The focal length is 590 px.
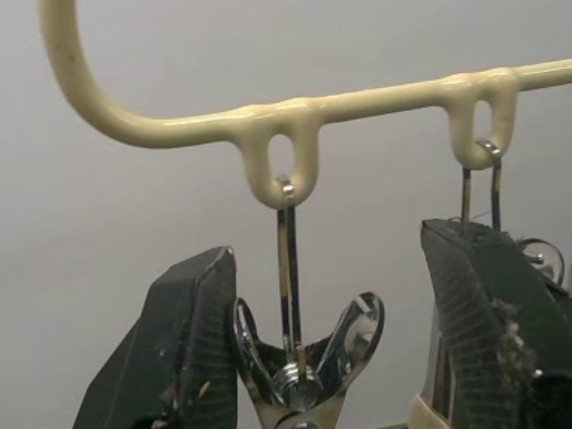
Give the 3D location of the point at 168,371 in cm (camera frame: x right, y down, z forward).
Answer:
(-1.4, 1.8, 7.0)

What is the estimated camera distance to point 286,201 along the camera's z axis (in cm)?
12.0

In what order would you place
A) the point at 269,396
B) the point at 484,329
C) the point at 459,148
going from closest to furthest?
1. the point at 484,329
2. the point at 269,396
3. the point at 459,148

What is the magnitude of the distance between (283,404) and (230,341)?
17 mm

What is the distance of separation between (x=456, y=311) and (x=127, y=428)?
1.87 inches

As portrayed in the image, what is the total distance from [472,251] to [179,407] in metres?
0.045

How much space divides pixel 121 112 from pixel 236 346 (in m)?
0.044

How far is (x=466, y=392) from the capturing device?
0.265 ft

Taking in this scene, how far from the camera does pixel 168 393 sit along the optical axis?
0.067 metres

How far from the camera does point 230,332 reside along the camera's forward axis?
9.5cm

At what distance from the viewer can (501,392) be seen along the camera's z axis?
69 millimetres

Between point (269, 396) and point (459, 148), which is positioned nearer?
point (269, 396)

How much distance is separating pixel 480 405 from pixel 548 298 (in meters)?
0.016

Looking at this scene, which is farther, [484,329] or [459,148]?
[459,148]

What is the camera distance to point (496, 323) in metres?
0.071

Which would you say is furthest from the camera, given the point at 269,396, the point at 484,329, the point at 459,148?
the point at 459,148

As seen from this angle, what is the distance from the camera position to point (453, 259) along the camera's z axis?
3.47 inches

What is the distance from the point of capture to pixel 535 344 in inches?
2.64

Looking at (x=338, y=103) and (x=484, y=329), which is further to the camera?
(x=338, y=103)

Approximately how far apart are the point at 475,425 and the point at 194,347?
39mm

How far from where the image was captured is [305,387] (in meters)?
0.103

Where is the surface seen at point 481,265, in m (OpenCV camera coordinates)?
(0.027, 0.007, 0.080)

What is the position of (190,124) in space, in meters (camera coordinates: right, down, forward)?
(-0.018, -0.017, 0.110)
